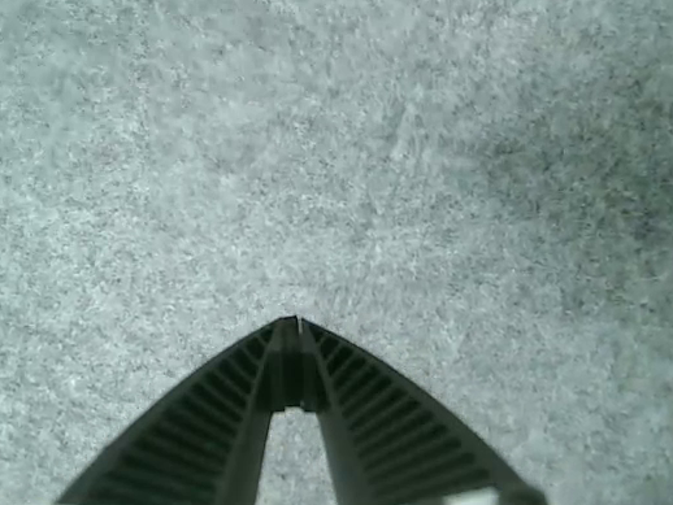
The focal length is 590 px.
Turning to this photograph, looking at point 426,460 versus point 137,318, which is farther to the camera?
point 137,318

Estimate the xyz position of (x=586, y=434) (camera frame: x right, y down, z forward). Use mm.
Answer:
(96, 70, 229)

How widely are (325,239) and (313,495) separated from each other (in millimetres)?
107

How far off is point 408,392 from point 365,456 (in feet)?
0.053

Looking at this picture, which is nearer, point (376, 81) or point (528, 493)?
point (528, 493)

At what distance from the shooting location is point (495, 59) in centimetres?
22.3

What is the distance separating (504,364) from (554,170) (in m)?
0.077

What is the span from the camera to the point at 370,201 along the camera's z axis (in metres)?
0.236

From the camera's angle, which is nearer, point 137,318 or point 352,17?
point 352,17

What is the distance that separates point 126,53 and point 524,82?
163 mm

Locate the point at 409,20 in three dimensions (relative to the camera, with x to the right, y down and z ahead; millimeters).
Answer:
(29, -90, 226)

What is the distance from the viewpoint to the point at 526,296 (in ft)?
0.751

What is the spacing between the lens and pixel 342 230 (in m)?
0.238

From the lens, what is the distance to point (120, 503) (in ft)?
0.262

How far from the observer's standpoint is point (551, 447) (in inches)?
9.09

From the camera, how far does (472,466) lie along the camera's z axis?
86mm

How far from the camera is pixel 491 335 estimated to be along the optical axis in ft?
0.760

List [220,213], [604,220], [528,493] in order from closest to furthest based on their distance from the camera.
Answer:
[528,493] < [604,220] < [220,213]

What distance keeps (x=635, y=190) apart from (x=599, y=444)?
98 millimetres

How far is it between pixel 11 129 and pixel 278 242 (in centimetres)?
13.1

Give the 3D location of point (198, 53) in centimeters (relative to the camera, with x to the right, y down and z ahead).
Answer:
(-5.8, -8.3, 24.2)

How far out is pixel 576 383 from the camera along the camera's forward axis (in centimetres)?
22.9

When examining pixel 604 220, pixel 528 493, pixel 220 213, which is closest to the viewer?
pixel 528 493
